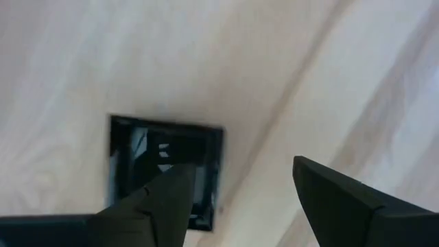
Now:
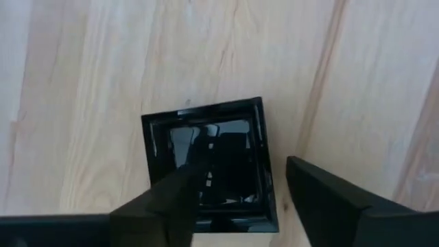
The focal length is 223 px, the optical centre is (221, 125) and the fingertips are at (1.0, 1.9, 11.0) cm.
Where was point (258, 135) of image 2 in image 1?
[214, 154]
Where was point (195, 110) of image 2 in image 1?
[163, 123]
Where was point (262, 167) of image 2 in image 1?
[212, 177]
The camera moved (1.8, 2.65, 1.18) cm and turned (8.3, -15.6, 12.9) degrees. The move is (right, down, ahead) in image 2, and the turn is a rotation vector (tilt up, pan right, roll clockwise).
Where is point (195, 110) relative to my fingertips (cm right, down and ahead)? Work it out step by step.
Match in image 1: (163, 123)
Lens distortion: small
With the camera's turn undone = (163, 123) rotated by (-8.3, 15.6, -12.9) degrees = (229, 161)
Parallax in y = 161 - 110 = 51 px
Pixels from centre = 161 - 125 = 36 px
Depth = (focal length · move down - pixels from centre · move ahead) / parallax = (223 · 2.65 - 36 · 1.18) / 51 = (590.95 - 42.48) / 51 = 548.47 / 51 = 10.8 cm
Right of the camera = (x - centre x) · depth / focal length = (195 - 221) · 10.8 / 223 = -1.3 cm
Down from the camera = (y - centre y) · depth / focal length = (110 - 125) · 10.8 / 223 = -0.7 cm
Offset = (right, down, depth) - fingertips = (-1.3, -0.7, 10.8) - (1.0, 1.9, 11.0) = (-2.3, -2.6, -0.2) cm
Between the fingers? no
